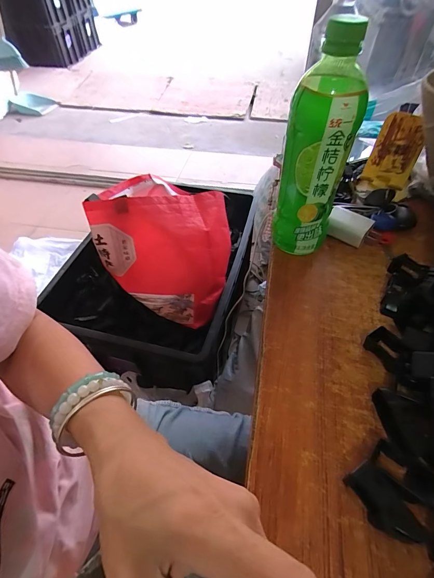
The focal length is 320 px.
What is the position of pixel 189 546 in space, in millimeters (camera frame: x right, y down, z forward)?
(-10, 97, 120)

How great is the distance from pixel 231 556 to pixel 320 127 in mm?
287

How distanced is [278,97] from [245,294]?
178.1 centimetres

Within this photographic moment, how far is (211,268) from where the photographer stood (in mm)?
679

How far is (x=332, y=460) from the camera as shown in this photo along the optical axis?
23.6 centimetres

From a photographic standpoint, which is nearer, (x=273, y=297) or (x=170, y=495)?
(x=170, y=495)

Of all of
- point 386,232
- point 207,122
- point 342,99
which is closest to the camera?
point 342,99

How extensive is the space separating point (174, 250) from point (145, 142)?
6.025 feet

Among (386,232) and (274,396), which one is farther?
(386,232)

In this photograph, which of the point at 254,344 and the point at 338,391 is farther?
the point at 254,344

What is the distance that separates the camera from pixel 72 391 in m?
0.217

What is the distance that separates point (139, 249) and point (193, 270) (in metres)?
0.115

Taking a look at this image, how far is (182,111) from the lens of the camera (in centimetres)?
232.8

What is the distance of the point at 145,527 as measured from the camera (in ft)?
0.432

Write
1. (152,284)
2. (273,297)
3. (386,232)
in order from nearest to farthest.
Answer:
1. (273,297)
2. (386,232)
3. (152,284)

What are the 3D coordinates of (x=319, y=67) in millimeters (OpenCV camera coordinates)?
(87, -188, 271)

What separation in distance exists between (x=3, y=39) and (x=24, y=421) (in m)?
2.766

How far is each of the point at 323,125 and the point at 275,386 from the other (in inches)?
8.77

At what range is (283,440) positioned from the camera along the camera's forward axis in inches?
9.66

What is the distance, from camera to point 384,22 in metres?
1.859

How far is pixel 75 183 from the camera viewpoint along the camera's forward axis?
1617 millimetres

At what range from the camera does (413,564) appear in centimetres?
19.7

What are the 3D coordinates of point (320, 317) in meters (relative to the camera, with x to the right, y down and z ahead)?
(0.104, 0.029, 0.321)
